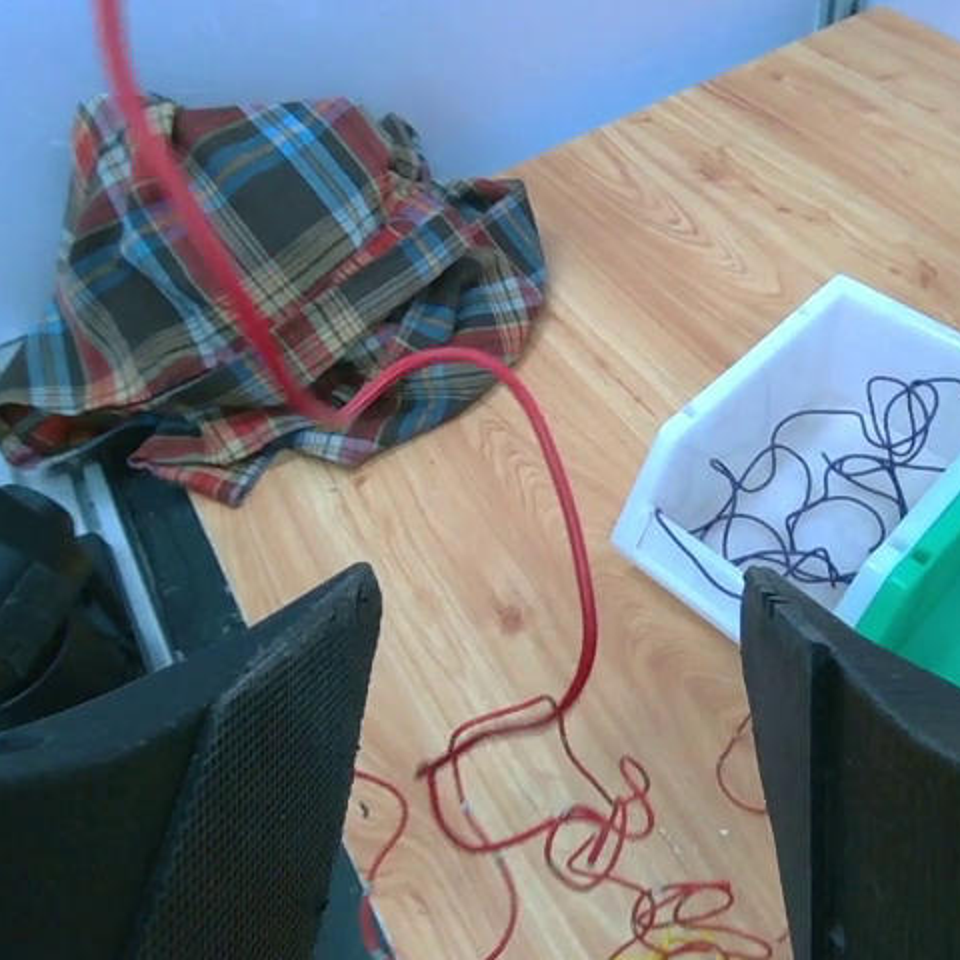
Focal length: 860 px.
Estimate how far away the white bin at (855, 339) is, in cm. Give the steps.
Real size ≈ 18.4 cm
Opposite edges: (690, 607), (928, 319)
Size in pixels = √((928 - 690)² + (607 - 319)²) = 374 px
Distance = focal length × real size / size in pixels = 860 × 18.4 / 374 = 42.3 cm
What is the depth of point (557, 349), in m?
0.547
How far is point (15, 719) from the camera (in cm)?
34.8
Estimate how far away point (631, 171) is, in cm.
65.5
